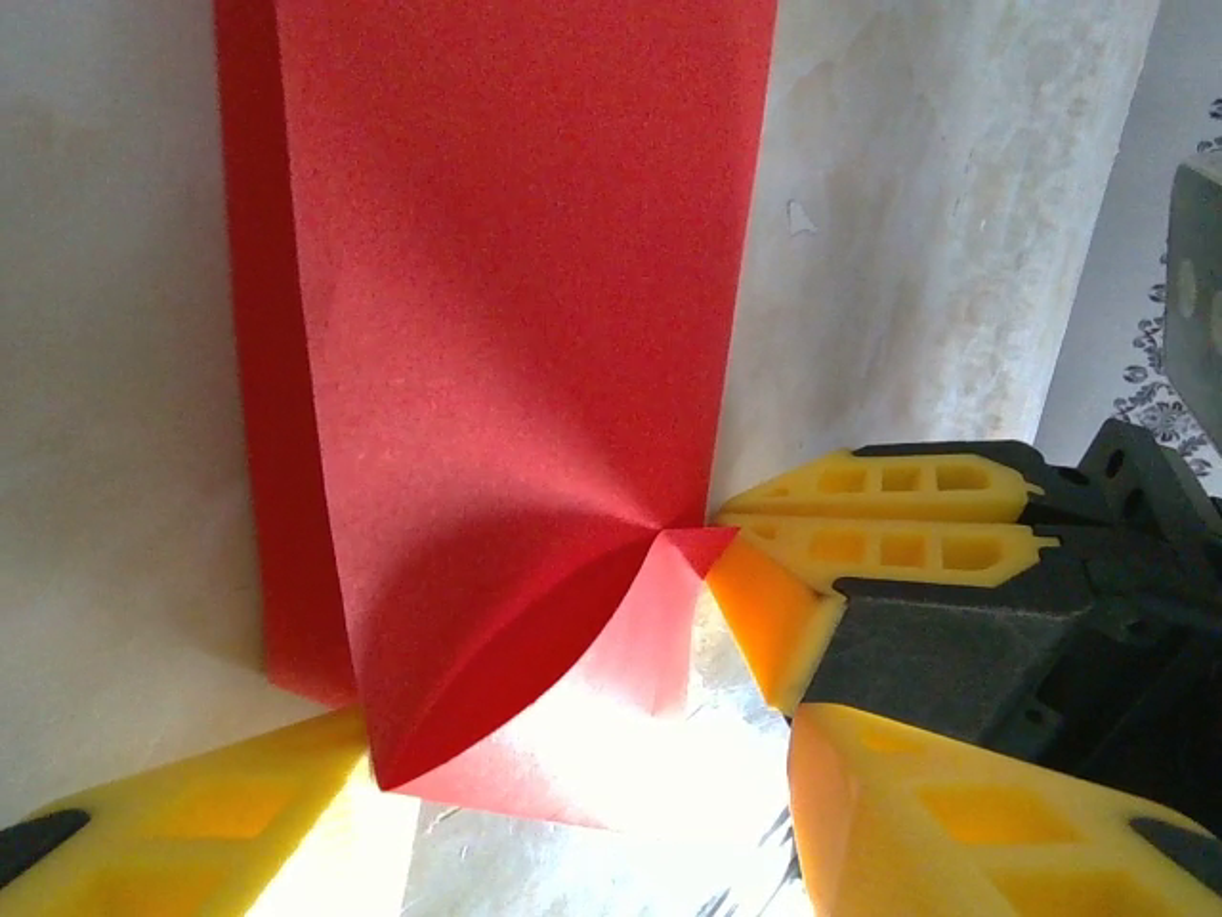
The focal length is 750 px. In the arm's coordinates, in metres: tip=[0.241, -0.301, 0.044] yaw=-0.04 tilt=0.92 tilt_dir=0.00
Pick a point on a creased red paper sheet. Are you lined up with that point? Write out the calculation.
Creased red paper sheet: pixel (489, 199)
Going straight down, the gripper lands at: (506, 683)
Gap right in the picture ≈ 0.009 m (measured in the arm's xy plane; from this camera angle, the point appears left of the landing spot)
Gap up in the picture ≈ 0.062 m
Picture right, in the arm's axes = (cos(yaw), sin(yaw)) = (cos(-0.04), sin(-0.04)) = (0.999, -0.040)
Picture up, in the arm's axes = (-sin(yaw), cos(yaw)) = (0.040, 0.999)
Move = gap right × picture right + gap up × picture up = 0.009 × (0.999, -0.040) + 0.062 × (0.040, 0.999) = (0.011, 0.062) m
Target = tip + move = (0.241, -0.301) + (0.011, 0.062) = (0.252, -0.239) m
Distance to move = √(0.011² + 0.062²) = 0.063 m
Lined up (within 0.02 m)? 0.063 ≥ 0.02, so no
